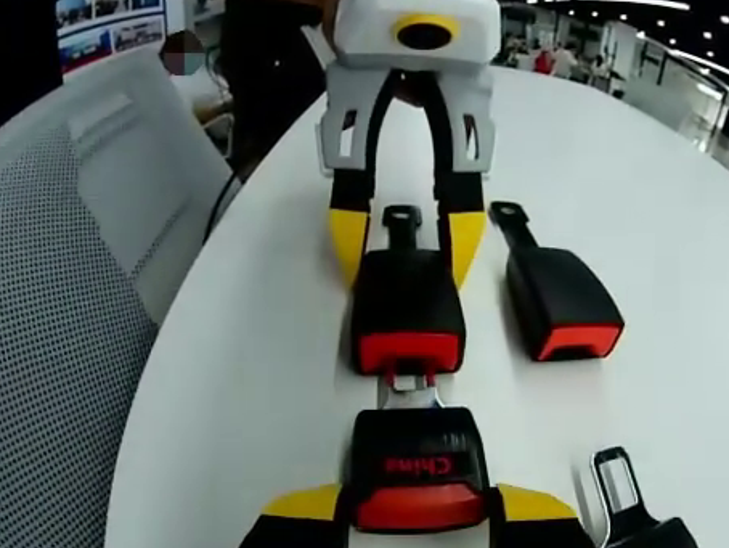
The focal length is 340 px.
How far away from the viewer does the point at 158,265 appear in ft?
1.05

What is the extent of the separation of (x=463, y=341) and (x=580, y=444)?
77 mm

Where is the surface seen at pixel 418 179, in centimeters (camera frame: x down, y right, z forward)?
(-9.2, 4.9, 31.6)

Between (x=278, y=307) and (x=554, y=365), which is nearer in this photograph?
(x=554, y=365)

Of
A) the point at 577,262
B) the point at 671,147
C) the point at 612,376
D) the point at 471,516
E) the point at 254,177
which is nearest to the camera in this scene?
the point at 471,516

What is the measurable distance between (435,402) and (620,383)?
0.11m

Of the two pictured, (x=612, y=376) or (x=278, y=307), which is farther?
(x=278, y=307)

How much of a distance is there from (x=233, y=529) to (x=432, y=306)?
13.4 cm

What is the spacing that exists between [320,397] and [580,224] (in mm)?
255

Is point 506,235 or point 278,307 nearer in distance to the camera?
point 278,307

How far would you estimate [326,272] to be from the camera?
0.22 meters

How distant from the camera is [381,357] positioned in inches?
5.70

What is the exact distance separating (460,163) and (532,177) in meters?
0.20

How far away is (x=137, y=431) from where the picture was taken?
141 millimetres

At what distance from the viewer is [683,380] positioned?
13.2 cm

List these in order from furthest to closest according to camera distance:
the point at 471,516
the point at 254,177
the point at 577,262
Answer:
the point at 254,177 > the point at 577,262 > the point at 471,516

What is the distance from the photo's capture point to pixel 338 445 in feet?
0.44

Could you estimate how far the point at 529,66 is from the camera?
13.388 feet

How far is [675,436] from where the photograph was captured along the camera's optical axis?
108 mm

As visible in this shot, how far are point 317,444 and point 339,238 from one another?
0.347ft

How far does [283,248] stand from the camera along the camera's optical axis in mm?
244

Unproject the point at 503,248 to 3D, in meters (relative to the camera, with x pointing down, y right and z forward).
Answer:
(-0.020, 0.098, 0.230)

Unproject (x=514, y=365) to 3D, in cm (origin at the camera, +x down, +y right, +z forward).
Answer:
(4.6, 7.6, 15.7)
